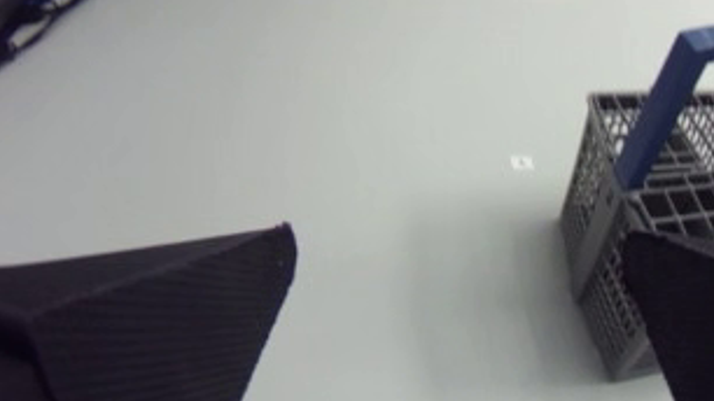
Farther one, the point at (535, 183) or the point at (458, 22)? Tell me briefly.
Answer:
The point at (458, 22) is the more distant one.
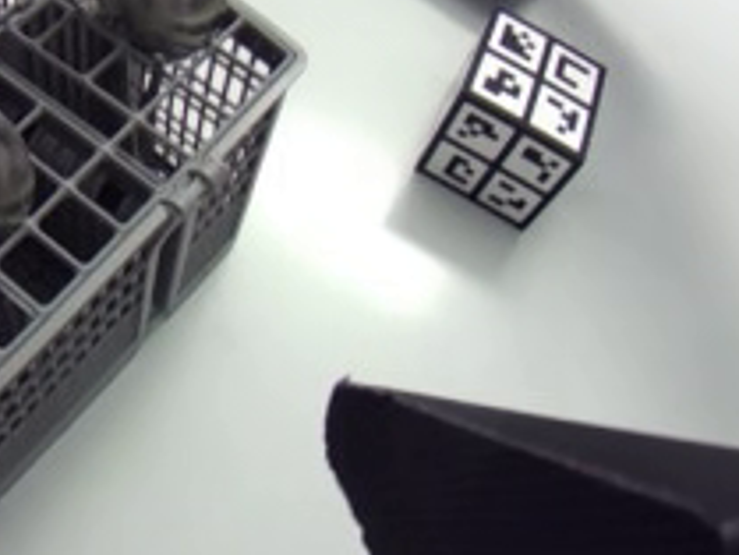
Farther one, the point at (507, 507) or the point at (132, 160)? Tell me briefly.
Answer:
The point at (132, 160) is the more distant one.
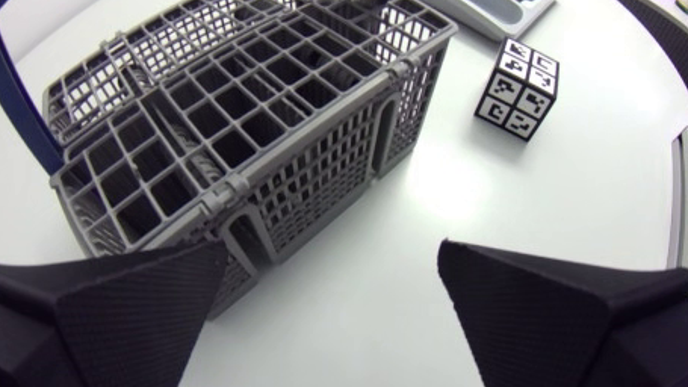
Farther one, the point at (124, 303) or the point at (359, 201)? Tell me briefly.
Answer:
The point at (359, 201) is the more distant one.
